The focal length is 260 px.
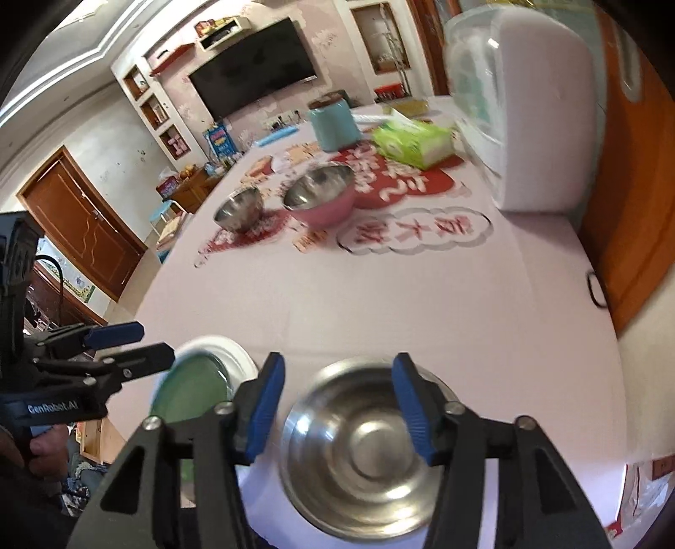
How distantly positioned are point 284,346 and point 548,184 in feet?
1.293

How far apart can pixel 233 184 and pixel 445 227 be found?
65.4 cm

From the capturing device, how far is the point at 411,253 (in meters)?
0.319

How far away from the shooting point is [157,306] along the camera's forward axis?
0.465 meters

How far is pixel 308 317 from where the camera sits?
0.315 metres

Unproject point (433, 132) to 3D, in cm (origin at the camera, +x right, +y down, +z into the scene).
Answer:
(17.1, -28.6, 38.2)

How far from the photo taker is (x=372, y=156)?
1.668ft

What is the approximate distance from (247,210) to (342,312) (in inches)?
11.06

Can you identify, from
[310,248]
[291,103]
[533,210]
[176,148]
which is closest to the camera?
[533,210]

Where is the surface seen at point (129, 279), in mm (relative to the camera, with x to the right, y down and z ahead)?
(-2807, -153, 2621)

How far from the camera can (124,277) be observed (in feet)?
8.522

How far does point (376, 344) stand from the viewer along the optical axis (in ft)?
0.868

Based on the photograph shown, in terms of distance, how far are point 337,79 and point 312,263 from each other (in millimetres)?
2071

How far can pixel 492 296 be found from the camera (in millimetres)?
247

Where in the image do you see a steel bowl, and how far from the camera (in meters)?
(363, 448), 0.196 meters

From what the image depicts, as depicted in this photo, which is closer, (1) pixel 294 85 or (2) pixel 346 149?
(2) pixel 346 149

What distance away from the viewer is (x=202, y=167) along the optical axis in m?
2.237

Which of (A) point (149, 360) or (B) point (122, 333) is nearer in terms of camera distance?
(A) point (149, 360)
